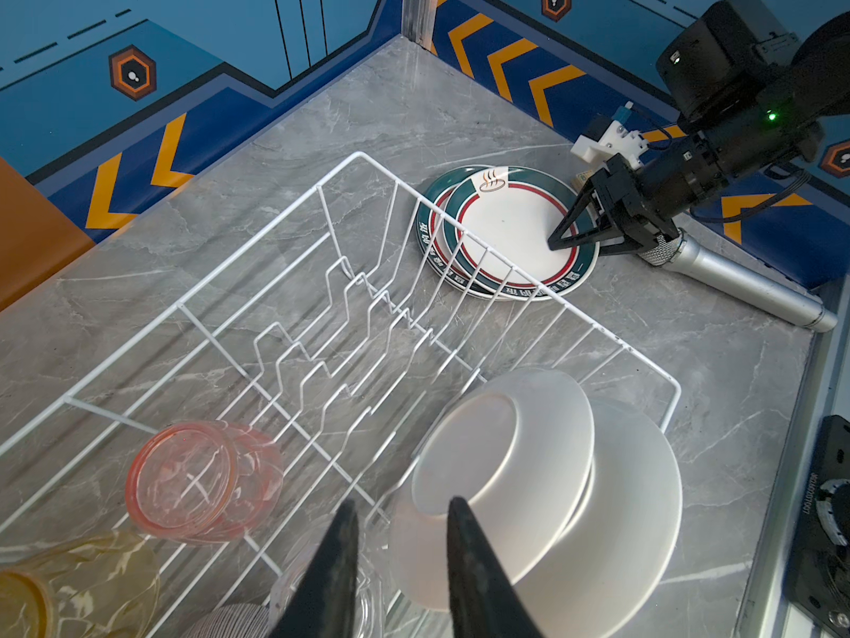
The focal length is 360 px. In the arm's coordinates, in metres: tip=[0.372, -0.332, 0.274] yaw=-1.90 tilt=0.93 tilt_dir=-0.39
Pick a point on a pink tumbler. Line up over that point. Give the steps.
Pink tumbler: pixel (205, 474)
Going straight down, the gripper lands at: (378, 512)
Offset right in the image ≈ -0.110 m
Offset up in the image ≈ 0.022 m
Image right, in the arm's axes = (cos(yaw), sin(yaw)) = (cos(-1.90), sin(-1.90)) = (-0.323, -0.946)
Image up, in the arm's axes = (-sin(yaw), cos(yaw)) = (0.946, -0.323)
Move = offset right × image right + offset up × image up = -0.110 × (-0.323, -0.946) + 0.022 × (0.946, -0.323) = (0.056, 0.097) m
Target = tip + move = (0.372, -0.332) + (0.056, 0.097) = (0.428, -0.235) m
Length of the move = √(0.056² + 0.097²) = 0.112 m
Lined up already (within 0.02 m)? 0.112 ≥ 0.02, so no
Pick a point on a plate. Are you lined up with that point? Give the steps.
Plate: pixel (511, 203)
Going straight down, the gripper lands at: (378, 512)
Offset right in the image ≈ 0.160 m
Offset up in the image ≈ 0.323 m
Image right, in the arm's axes = (cos(yaw), sin(yaw)) = (cos(-1.90), sin(-1.90)) = (-0.323, -0.946)
Image up, in the arm's axes = (-sin(yaw), cos(yaw)) = (0.946, -0.323)
Move = offset right × image right + offset up × image up = 0.160 × (-0.323, -0.946) + 0.323 × (0.946, -0.323) = (0.254, -0.256) m
Target = tip + move = (0.372, -0.332) + (0.254, -0.256) = (0.626, -0.588) m
Length of the move = √(0.254² + (-0.256)²) = 0.361 m
Lined up (within 0.02 m)? 0.361 ≥ 0.02, so no
